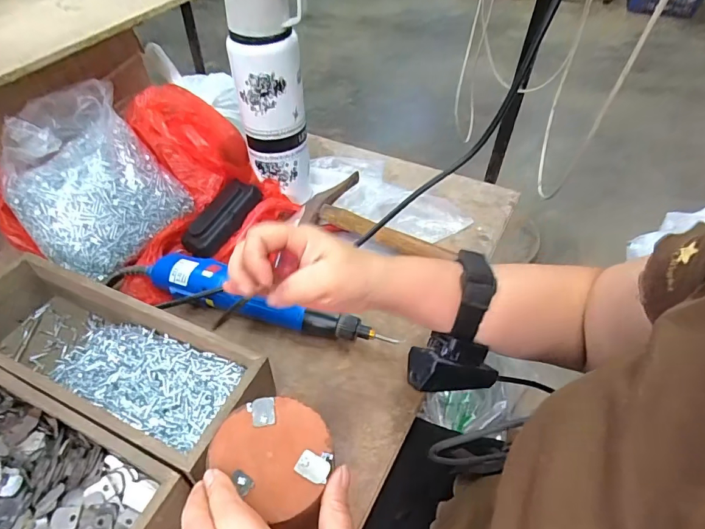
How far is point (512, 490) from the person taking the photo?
220 millimetres

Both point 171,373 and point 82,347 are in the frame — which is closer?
point 171,373

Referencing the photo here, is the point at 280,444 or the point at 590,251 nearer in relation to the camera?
the point at 280,444

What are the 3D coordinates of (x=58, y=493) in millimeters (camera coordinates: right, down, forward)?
(-200, 156, 287)

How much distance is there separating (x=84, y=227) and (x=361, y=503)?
0.378m

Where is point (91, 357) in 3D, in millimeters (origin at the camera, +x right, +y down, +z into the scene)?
(-237, 84, 390)

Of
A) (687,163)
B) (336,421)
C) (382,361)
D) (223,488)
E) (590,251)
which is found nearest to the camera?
(223,488)

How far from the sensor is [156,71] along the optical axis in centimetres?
64.3

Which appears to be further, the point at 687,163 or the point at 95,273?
the point at 687,163

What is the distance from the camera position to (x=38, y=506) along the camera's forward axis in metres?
0.280

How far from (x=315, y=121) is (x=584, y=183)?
4.242 feet

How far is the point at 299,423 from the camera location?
0.284 metres

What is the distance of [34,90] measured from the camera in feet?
1.547

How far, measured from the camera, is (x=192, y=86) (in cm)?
62.9

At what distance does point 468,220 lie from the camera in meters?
0.573

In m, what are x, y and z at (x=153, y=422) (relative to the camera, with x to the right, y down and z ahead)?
(-0.155, 0.122, 0.334)

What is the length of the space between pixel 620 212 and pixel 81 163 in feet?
7.062

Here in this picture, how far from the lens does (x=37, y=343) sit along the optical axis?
0.414 metres

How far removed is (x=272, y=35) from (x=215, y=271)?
9.49 inches

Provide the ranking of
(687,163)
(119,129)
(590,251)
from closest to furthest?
(119,129) → (590,251) → (687,163)

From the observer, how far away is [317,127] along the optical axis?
2206 mm

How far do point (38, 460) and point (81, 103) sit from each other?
376 mm

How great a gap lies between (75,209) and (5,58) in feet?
0.482
